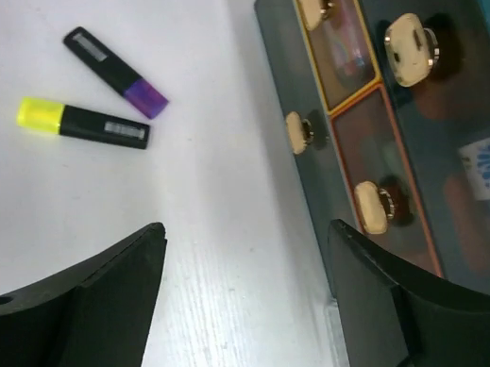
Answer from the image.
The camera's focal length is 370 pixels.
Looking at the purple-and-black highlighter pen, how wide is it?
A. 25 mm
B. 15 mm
A.
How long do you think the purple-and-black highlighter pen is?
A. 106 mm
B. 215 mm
A.
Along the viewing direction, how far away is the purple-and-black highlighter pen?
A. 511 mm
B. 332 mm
B.
